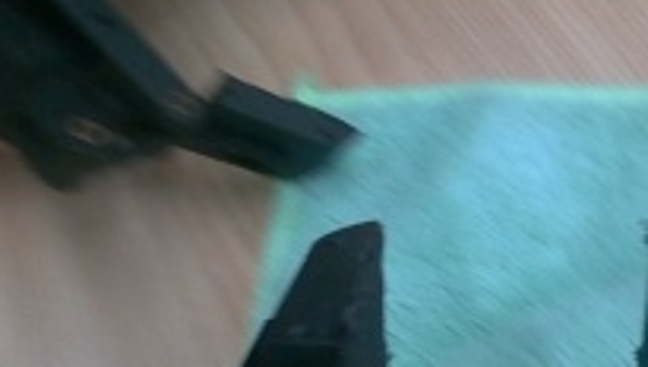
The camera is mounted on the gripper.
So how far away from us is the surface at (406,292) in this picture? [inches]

7.0 inches from the camera.

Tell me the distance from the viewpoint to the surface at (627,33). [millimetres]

About 204 millimetres.

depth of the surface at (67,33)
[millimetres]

It's 161 millimetres away.

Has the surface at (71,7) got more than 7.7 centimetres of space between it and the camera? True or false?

True

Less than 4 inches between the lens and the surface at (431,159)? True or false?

False

